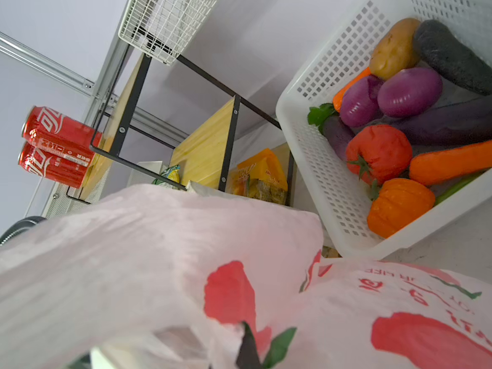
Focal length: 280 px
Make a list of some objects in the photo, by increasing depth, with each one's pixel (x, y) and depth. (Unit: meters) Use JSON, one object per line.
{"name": "orange pumpkin", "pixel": [399, 202], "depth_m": 0.317}
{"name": "red tomato", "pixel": [381, 153], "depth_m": 0.350}
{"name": "purple onion", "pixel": [410, 92], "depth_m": 0.361}
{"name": "brown potato", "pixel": [395, 52], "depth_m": 0.402}
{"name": "purple eggplant", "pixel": [359, 106], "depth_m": 0.425}
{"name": "red soda can", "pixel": [46, 128], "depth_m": 0.449}
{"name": "purple eggplant", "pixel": [338, 134], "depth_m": 0.464}
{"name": "red soda can", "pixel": [37, 161], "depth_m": 0.508}
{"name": "yellow snack bag", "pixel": [262, 176], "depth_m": 0.546}

